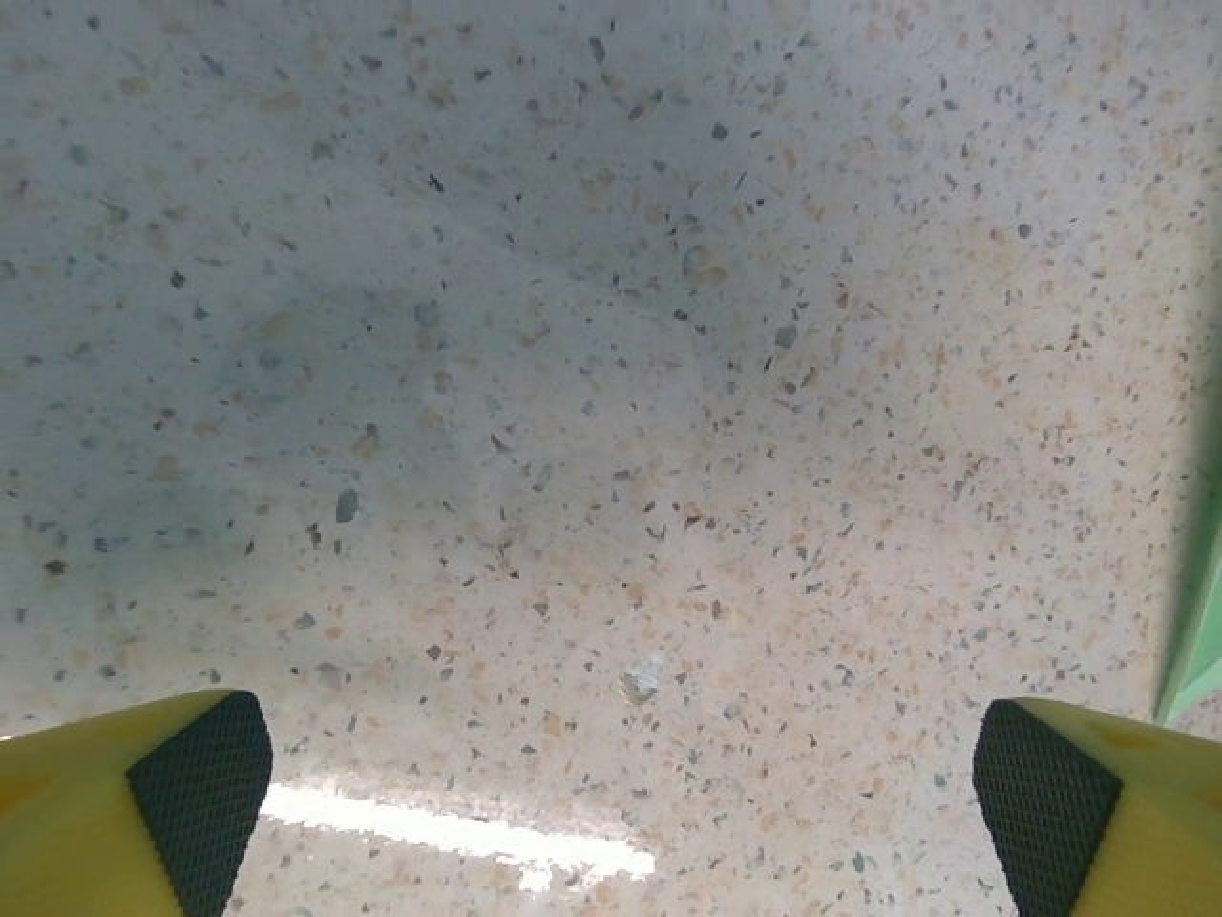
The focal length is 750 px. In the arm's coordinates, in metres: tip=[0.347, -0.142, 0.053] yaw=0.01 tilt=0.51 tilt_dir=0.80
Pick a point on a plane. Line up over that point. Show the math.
Plane: pixel (1200, 631)
Spot straight below the gripper: (533, 622)
Error right in the image ≈ 0.179 m
Error up in the image ≈ -0.024 m
Image right, in the arm's axes = (cos(yaw), sin(yaw)) = (cos(0.01), sin(0.01)) = (1.000, 0.010)
Image up, in the arm's axes = (-sin(yaw), cos(yaw)) = (-0.010, 1.000)
Move = error right × image right + error up × image up = 0.179 × (1.000, 0.010) + (-0.024) × (-0.010, 1.000) = (0.179, -0.022) m
Target = tip + move = (0.347, -0.142) + (0.179, -0.022) = (0.526, -0.164) m
Length of the move = √(0.179² + (-0.022)²) = 0.180 m
Lined up to begin with (within 0.02 m)? 0.180 ≥ 0.02, so no
